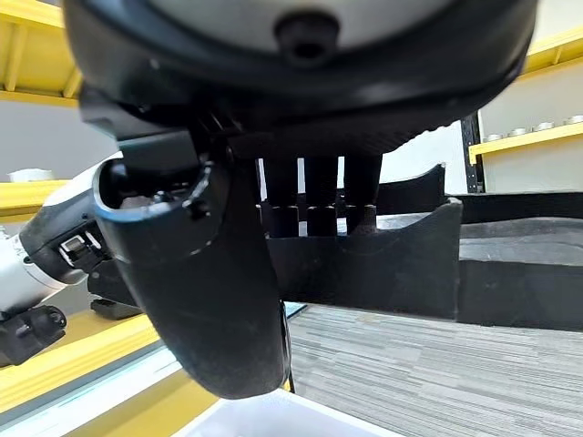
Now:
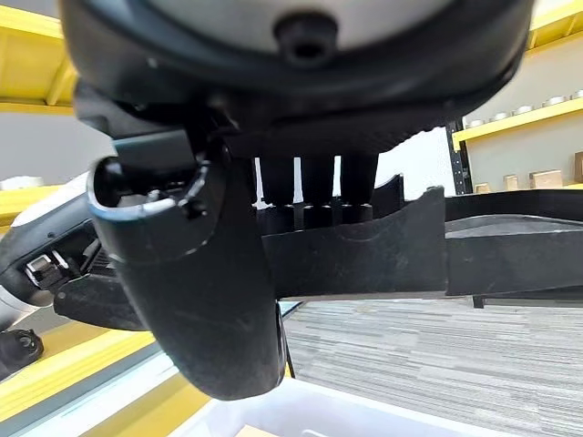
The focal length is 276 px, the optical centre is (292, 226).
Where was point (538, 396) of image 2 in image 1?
[544, 424]
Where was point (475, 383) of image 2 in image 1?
[479, 405]
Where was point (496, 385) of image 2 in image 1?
[500, 409]
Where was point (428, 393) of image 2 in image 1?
[429, 412]
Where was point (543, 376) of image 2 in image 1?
[549, 403]
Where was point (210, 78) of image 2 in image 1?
on the gripper
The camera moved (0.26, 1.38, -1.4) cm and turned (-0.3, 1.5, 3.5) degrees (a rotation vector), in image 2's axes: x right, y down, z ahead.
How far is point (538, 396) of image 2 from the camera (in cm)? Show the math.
In image 1: (544, 424)
Lens distortion: small
Without the rotation = (544, 424) rotated by (0.3, -1.5, -3.5) degrees = (541, 402)
Disparity in y = 402 - 396 = 6 px, too small to triangulate
Depth ≈ 92.8 cm
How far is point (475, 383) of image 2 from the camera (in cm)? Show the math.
In image 1: (479, 405)
Lens distortion: small
Without the rotation = (479, 405) rotated by (0.3, -1.5, -3.5) degrees = (478, 389)
Disparity in y = 389 - 383 = 6 px, too small to triangulate
Depth ≈ 105.8 cm
